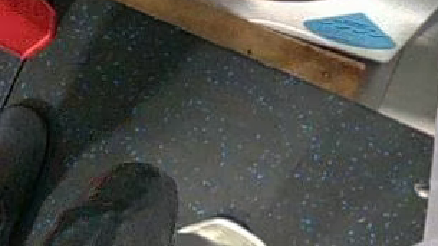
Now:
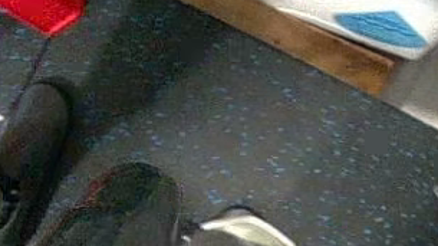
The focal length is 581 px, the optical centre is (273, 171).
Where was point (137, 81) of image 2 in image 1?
[113, 98]
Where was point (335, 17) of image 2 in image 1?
[304, 24]
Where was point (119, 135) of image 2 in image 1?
[99, 153]
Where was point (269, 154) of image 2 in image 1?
[249, 162]
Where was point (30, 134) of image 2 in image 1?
[9, 157]
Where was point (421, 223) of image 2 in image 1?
[403, 221]
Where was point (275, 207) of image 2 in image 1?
[258, 215]
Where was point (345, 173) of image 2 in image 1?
[325, 176]
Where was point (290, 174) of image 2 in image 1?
[271, 180]
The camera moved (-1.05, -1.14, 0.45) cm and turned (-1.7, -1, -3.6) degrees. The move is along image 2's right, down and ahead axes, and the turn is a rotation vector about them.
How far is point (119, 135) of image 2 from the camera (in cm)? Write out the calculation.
Match in image 1: (99, 153)
Lens distortion: small
Without the rotation = (99, 153) rotated by (1.7, 1, 3.6) degrees = (112, 125)
Parallax in y = 125 - 135 = -10 px
Pixels from centre = 125 - 171 = -46 px
Depth = (focal length * move down - pixels from centre * move ahead) / parallax = (581 * (-1.14) - (-46) * 0.45) / (-10) = (-662.34 - (-20.7)) / (-10) = -641.64 / (-10) = 64.2 cm
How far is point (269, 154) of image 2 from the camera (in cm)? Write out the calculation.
Match in image 1: (249, 162)
Lens distortion: small
Without the rotation = (249, 162) rotated by (1.7, 1, 3.6) degrees = (260, 144)
Parallax in y = 144 - 154 = -10 px
Pixels from centre = 144 - 171 = -27 px
Depth = (focal length * move down - pixels from centre * move ahead) / parallax = (581 * (-1.14) - (-27) * 0.45) / (-10) = (-662.34 - (-12.15)) / (-10) = -650.19 / (-10) = 65.0 cm
